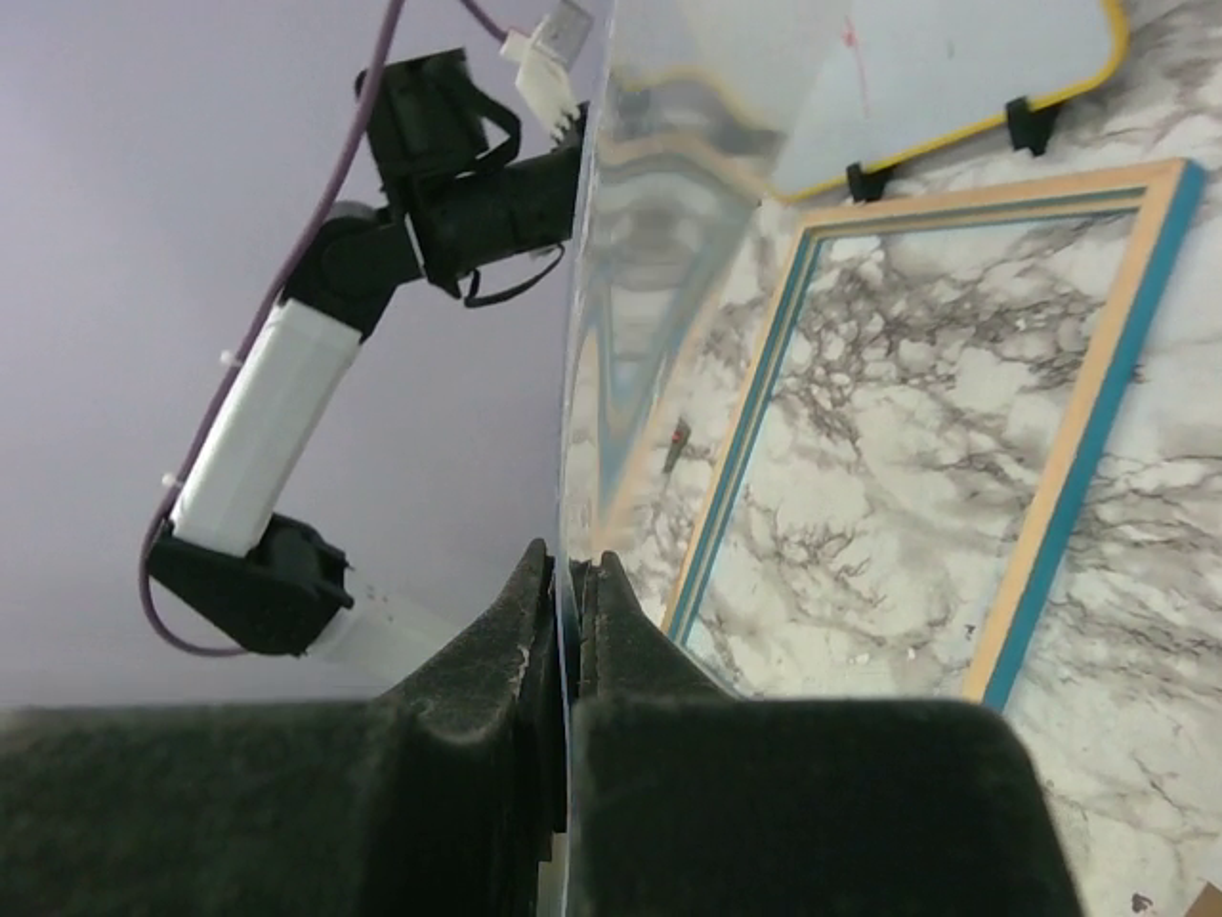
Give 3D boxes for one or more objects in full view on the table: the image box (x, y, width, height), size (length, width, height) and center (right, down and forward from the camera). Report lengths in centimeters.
- black clip stand: [1004, 97, 58, 60], [3.2, 1.0, 4.1], [27.3, -21.0, 47.3] cm

